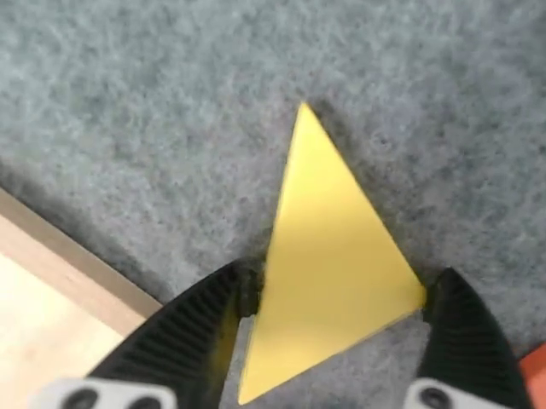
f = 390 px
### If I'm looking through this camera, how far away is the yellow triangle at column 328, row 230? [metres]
The depth is 0.106 metres.

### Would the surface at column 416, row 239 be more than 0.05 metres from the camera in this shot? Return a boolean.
True

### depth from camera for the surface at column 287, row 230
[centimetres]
10.6 centimetres from the camera.

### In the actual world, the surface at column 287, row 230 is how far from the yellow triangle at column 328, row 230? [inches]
Close to 0.4 inches.

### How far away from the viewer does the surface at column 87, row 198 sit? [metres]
About 0.109 metres.

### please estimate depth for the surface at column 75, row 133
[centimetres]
About 10.2 centimetres from the camera.

